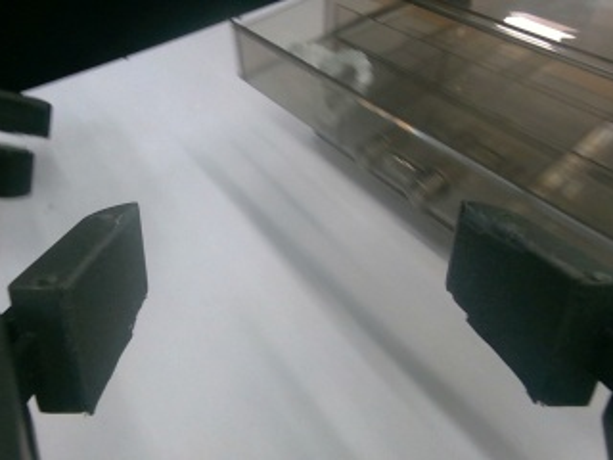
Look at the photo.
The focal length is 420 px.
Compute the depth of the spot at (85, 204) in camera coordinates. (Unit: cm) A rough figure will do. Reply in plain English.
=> The spot at (85, 204) is at a depth of 25 cm.
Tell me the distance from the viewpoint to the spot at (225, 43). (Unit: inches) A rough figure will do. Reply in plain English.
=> The camera sees the spot at (225, 43) at a depth of 16 in.
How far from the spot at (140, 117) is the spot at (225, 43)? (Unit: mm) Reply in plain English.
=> The segment joining the spot at (225, 43) and the spot at (140, 117) has a length of 134 mm.
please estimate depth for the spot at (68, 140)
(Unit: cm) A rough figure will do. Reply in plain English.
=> The depth of the spot at (68, 140) is 30 cm.
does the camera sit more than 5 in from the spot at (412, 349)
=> yes
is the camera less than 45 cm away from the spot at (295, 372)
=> yes
